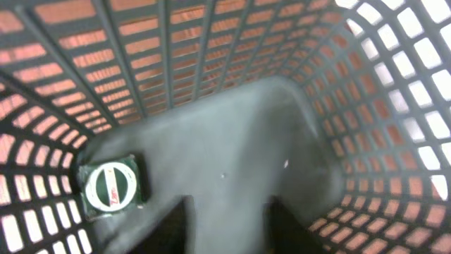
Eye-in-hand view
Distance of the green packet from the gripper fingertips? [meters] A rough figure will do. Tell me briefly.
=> The Euclidean distance from the gripper fingertips to the green packet is 0.24 m.
